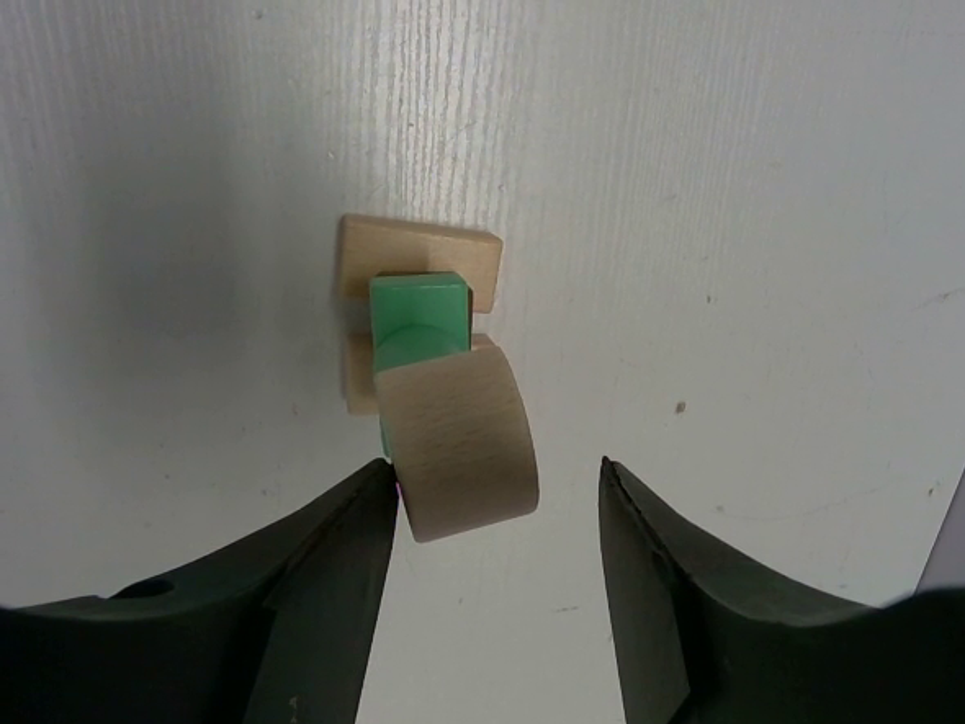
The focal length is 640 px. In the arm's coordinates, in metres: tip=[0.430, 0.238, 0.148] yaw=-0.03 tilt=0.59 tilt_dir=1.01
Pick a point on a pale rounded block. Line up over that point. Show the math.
Pale rounded block: at (463, 445)
Going straight down, the gripper lands at: (496, 473)
Gap right in the image ≈ -0.009 m
Gap up in the image ≈ 0.012 m
Image right, in the arm's axes = (cos(yaw), sin(yaw)) = (cos(-0.03), sin(-0.03)) = (1.000, -0.030)
Image up, in the arm's axes = (-sin(yaw), cos(yaw)) = (0.030, 1.000)
Move = gap right · image right + gap up · image up = -0.009 · (1.000, -0.030) + 0.012 · (0.030, 1.000) = (-0.009, 0.012) m
Goal = tip + move = (0.430, 0.238) + (-0.009, 0.012) = (0.421, 0.250) m
Length of the move = √((-0.009)² + 0.012²) = 0.015 m
Lined up to begin with (within 0.02 m)? 0.015 < 0.02, so yes
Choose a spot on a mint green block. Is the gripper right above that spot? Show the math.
Mint green block: at (419, 308)
Going straight down, the gripper lands at: (496, 473)
Gap right in the image ≈ -0.004 m
Gap up in the image ≈ 0.022 m
Image right, in the arm's axes = (cos(yaw), sin(yaw)) = (cos(-0.03), sin(-0.03)) = (1.000, -0.030)
Image up, in the arm's axes = (-sin(yaw), cos(yaw)) = (0.030, 1.000)
Move = gap right · image right + gap up · image up = -0.004 · (1.000, -0.030) + 0.022 · (0.030, 1.000) = (-0.003, 0.022) m
Goal = tip + move = (0.430, 0.238) + (-0.003, 0.022) = (0.427, 0.260) m
Length of the move = √((-0.003)² + 0.022²) = 0.022 m
Lined up (within 0.02 m)? 0.022 ≥ 0.02, so no
